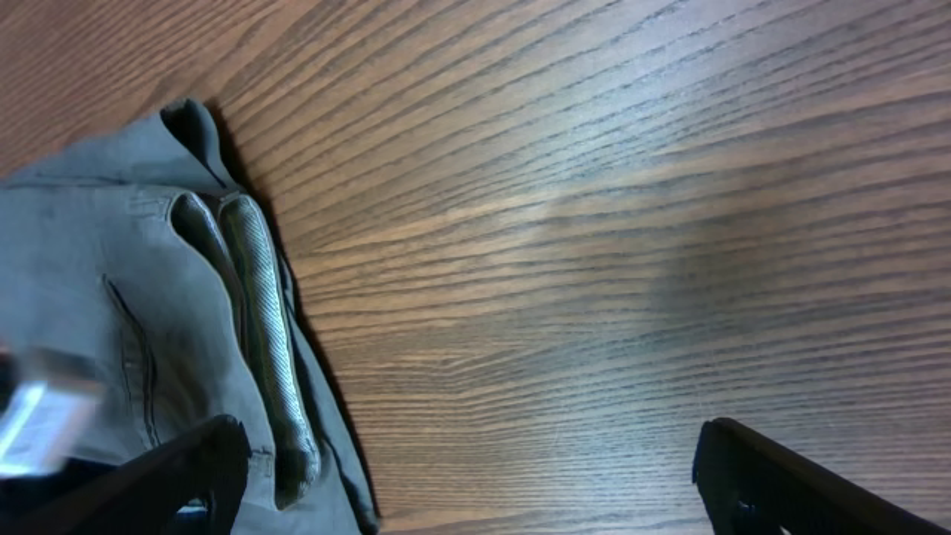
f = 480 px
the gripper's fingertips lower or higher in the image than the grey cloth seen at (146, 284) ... Lower.
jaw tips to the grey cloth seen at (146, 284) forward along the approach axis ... 6.9 inches.
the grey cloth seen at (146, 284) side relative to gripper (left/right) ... Left.
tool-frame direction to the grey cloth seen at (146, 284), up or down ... Down.
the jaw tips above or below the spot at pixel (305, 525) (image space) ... Above.
